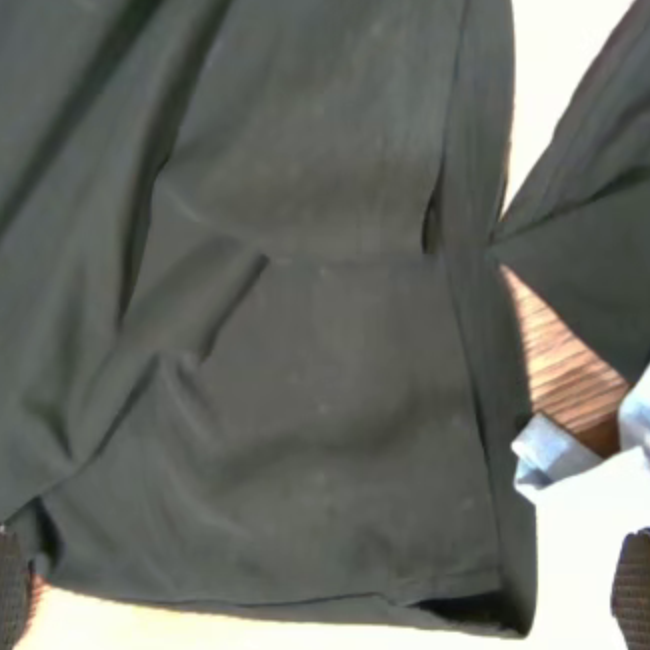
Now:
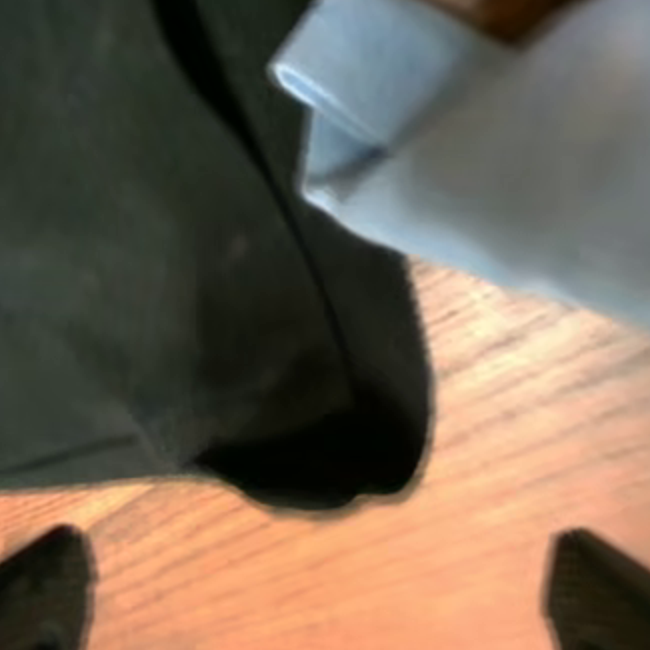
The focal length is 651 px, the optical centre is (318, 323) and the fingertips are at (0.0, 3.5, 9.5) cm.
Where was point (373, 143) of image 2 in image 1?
[546, 476]
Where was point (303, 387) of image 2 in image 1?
[479, 574]
